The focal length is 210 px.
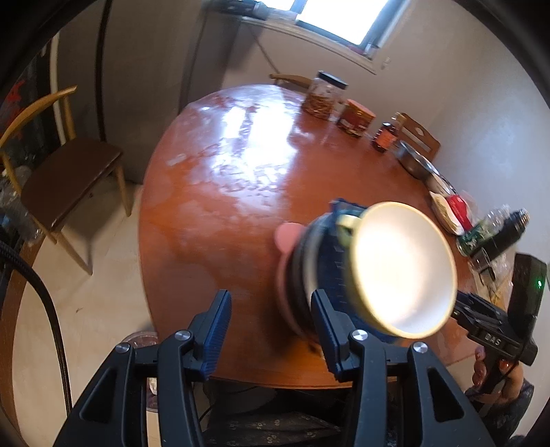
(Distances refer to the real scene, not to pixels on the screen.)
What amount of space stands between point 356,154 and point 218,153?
14.51 inches

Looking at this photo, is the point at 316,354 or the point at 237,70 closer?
the point at 316,354

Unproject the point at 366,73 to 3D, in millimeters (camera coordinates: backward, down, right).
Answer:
(-967, -1107, 621)

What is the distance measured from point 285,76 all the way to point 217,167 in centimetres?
113.6

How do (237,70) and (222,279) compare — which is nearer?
(222,279)

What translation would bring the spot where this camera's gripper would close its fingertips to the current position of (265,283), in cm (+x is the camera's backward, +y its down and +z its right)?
(-7.9, 0.9, -0.8)

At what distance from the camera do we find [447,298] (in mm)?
120

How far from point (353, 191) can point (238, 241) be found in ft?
0.84

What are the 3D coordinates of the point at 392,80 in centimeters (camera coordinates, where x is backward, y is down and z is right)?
(-95.9, -109.7, 82.0)

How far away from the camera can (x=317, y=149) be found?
1.353ft

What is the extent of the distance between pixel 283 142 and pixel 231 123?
0.356ft

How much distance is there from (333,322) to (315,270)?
0.214ft

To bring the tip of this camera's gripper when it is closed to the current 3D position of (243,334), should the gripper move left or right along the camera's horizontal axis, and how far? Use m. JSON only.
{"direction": "left", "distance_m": 0.026}

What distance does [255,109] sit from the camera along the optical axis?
43.2cm

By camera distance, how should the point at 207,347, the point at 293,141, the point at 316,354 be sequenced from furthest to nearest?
the point at 293,141, the point at 316,354, the point at 207,347

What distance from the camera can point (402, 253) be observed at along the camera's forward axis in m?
0.15

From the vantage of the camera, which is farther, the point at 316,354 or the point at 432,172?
the point at 432,172

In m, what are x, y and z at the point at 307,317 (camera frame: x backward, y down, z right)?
(-0.151, 0.059, 0.026)

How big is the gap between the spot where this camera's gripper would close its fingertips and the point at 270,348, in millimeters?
78

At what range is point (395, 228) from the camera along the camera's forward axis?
14.9cm

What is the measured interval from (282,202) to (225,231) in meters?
0.09

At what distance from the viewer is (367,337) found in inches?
2.86

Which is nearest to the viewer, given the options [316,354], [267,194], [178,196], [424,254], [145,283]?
[424,254]

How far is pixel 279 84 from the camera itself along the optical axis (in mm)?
1071

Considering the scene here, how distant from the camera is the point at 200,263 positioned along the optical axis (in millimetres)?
196

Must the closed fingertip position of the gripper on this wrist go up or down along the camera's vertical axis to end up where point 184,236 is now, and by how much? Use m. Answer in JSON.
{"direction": "up", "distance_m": 0.038}

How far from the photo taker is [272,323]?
0.621 feet
